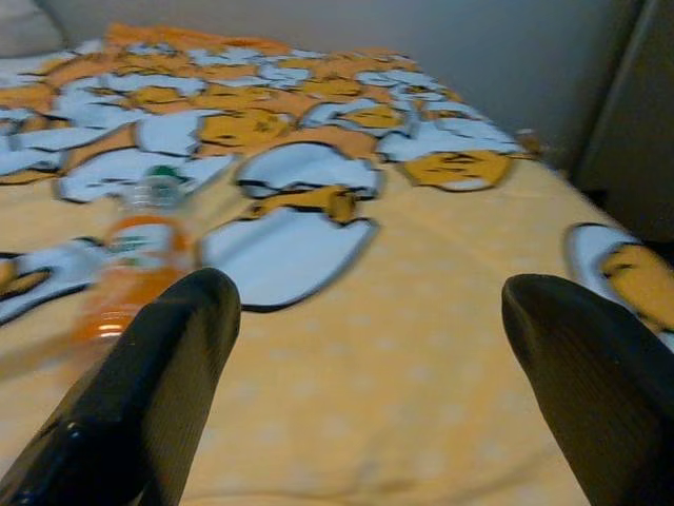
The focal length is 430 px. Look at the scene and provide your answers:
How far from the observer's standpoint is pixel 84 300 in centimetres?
24.2

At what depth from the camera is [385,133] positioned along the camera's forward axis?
1.642ft

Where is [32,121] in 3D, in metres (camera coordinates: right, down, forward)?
(-0.383, -0.160, 0.529)

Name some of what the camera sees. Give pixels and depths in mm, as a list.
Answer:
- bottle (127, 266): 242 mm

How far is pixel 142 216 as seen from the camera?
0.934 feet

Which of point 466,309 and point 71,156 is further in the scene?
point 71,156

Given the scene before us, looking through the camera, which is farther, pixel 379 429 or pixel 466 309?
pixel 466 309

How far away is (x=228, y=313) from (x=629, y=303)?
257mm

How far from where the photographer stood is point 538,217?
34.0 cm

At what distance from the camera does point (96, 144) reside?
1.497 ft

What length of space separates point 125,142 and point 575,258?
0.446m

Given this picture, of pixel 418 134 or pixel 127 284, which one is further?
pixel 418 134

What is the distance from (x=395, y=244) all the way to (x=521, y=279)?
203 mm

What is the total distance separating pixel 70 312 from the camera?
0.236 m

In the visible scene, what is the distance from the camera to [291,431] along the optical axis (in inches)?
7.39

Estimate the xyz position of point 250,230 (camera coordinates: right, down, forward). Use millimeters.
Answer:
(-63, -13, 306)

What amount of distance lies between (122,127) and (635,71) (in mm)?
1218

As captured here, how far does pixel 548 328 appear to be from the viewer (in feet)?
0.273
